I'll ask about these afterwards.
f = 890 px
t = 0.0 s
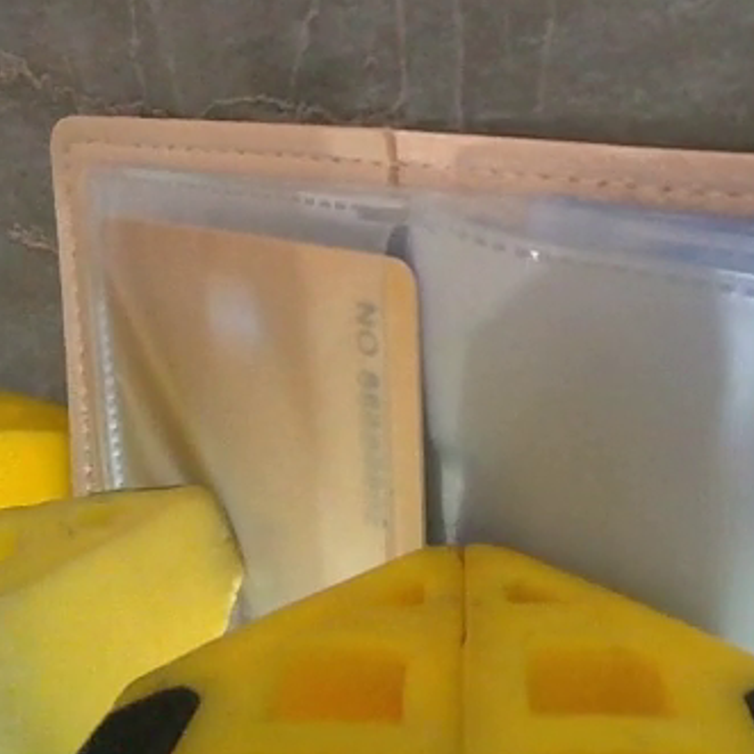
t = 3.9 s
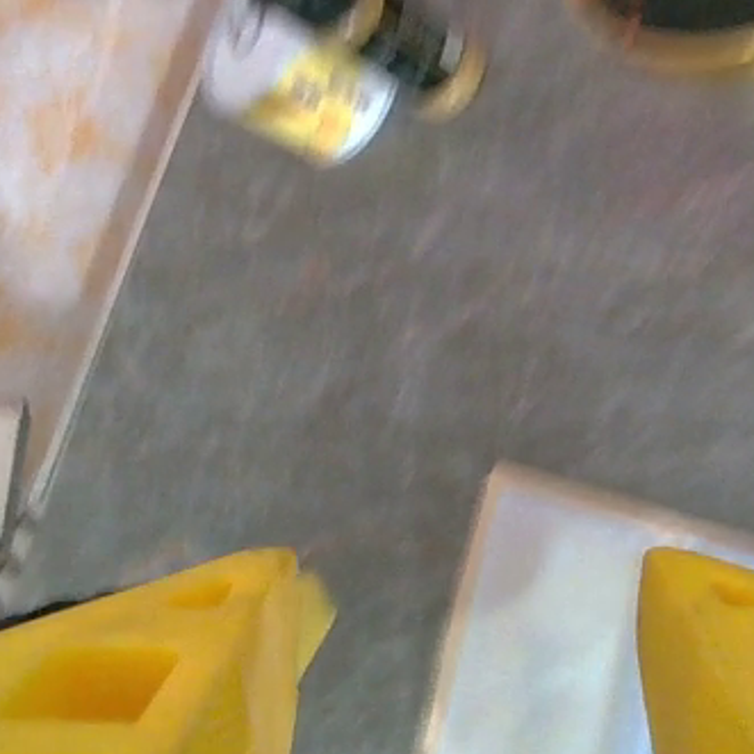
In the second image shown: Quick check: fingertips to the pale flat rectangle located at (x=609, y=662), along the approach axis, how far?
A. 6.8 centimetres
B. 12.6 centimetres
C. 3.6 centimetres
B.

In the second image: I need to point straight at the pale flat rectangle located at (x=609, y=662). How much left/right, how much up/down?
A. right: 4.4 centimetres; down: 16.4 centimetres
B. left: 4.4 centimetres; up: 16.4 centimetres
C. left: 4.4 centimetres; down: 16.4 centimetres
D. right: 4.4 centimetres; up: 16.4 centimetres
A.

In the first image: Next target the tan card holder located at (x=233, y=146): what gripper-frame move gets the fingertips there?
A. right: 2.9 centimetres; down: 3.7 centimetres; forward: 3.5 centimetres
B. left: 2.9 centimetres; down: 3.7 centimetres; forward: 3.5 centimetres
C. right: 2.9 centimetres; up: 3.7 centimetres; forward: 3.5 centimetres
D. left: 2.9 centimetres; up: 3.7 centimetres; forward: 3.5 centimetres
D.

